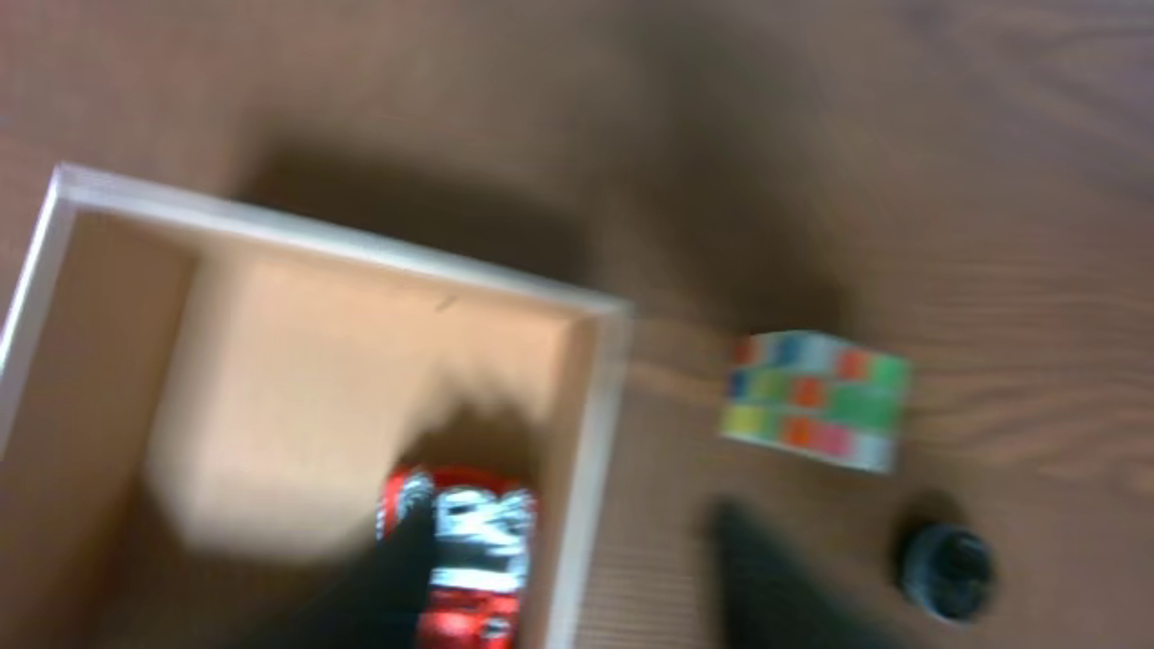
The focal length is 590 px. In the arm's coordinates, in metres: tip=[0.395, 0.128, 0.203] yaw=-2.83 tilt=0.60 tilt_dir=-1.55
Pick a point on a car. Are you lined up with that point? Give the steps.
Car: at (482, 503)
Where the gripper would land if lowered straight down: (494, 447)
Gap right in the image ≈ -0.006 m
Gap up in the image ≈ -0.023 m
Image right, in the arm's axes = (cos(yaw), sin(yaw)) = (cos(-2.83), sin(-2.83)) = (-0.952, -0.307)
Image up, in the arm's axes = (-sin(yaw), cos(yaw)) = (0.307, -0.952)
Move = gap right × image right + gap up × image up = -0.006 × (-0.952, -0.307) + (-0.023) × (0.307, -0.952) = (-0.001, 0.024) m
New position = tip + move = (0.395, 0.128) + (-0.001, 0.024) = (0.394, 0.152) m
Length of the move = √((-0.001)² + 0.024²) = 0.024 m
Lined up (within 0.02 m)? 0.024 ≥ 0.02, so no
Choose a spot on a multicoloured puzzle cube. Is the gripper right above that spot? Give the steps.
Multicoloured puzzle cube: at (819, 388)
Where the gripper would land if lowered straight down: (494, 447)
Gap right in the image ≈ 0.151 m
Gap up in the image ≈ 0.030 m
Image right, in the arm's axes = (cos(yaw), sin(yaw)) = (cos(-2.83), sin(-2.83)) = (-0.952, -0.307)
Image up, in the arm's axes = (-sin(yaw), cos(yaw)) = (0.307, -0.952)
Move = gap right × image right + gap up × image up = 0.151 × (-0.952, -0.307) + 0.030 × (0.307, -0.952) = (-0.135, -0.075) m
New position = tip + move = (0.395, 0.128) + (-0.135, -0.075) = (0.260, 0.053) m
Length of the move = √((-0.135)² + (-0.075)²) = 0.154 m
Lined up (within 0.02 m)? 0.154 ≥ 0.02, so no
